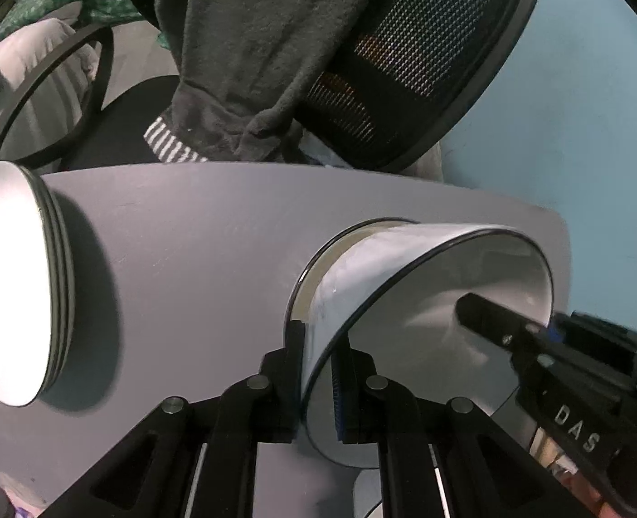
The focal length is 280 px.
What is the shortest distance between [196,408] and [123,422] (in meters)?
0.165

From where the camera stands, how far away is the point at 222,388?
0.166 metres

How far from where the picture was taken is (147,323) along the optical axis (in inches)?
6.22

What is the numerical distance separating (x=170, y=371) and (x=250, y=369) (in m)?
0.057

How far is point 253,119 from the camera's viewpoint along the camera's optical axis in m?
0.310

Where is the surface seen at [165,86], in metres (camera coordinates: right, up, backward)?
(-0.243, 0.273, -0.334)

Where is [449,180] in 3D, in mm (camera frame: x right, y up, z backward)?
(241, 144, -459)

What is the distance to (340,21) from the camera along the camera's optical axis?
0.169 metres

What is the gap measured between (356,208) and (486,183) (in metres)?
0.312

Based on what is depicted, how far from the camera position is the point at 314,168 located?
0.175 m

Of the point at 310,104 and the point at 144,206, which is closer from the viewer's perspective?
the point at 144,206

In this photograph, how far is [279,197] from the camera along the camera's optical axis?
172mm

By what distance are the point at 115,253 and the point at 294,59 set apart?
0.748ft

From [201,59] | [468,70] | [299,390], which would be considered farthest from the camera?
[201,59]

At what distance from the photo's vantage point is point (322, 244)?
0.572ft

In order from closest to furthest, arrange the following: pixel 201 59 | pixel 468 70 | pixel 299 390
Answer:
pixel 299 390
pixel 468 70
pixel 201 59

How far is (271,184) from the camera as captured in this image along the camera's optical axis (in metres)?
0.171

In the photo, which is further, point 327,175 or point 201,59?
point 201,59

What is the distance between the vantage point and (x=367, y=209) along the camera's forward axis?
0.180 meters

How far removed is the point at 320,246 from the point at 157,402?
0.163 m

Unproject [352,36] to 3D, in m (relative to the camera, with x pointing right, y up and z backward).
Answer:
(0.030, 0.192, -0.185)

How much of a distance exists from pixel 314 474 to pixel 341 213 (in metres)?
0.203

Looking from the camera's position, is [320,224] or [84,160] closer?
[320,224]
